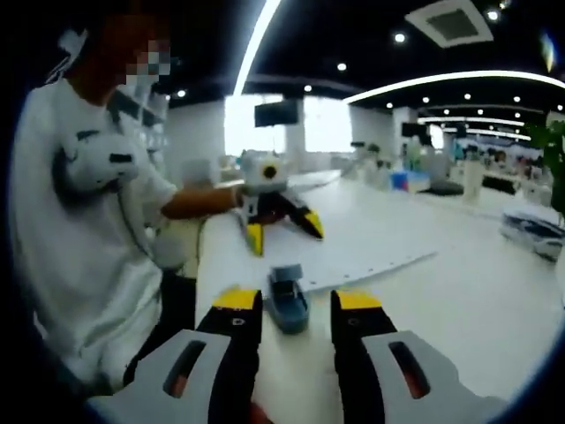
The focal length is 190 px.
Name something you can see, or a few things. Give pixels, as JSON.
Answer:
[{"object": "person", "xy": [84, 230]}]

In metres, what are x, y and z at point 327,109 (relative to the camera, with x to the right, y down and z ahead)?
(0.975, -2.730, 4.751)

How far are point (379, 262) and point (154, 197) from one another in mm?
499

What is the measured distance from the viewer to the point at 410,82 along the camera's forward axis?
2965mm

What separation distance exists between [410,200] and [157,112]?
13.196ft

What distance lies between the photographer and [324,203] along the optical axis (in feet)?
1.626

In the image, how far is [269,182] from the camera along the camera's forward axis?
0.331 meters

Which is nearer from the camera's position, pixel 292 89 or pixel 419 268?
pixel 419 268

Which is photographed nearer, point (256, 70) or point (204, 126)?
point (256, 70)

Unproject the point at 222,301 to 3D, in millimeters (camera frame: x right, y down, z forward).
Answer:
(-37, 50, 83)

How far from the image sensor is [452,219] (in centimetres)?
30.7

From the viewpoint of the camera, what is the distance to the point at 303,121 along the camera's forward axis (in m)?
4.597

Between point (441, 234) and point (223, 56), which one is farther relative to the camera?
point (223, 56)

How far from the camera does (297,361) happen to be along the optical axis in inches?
3.94

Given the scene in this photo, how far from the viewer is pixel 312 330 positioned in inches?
5.09

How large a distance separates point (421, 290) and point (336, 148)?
17.248ft

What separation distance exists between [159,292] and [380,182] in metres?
0.755

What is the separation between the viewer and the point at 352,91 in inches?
162.17
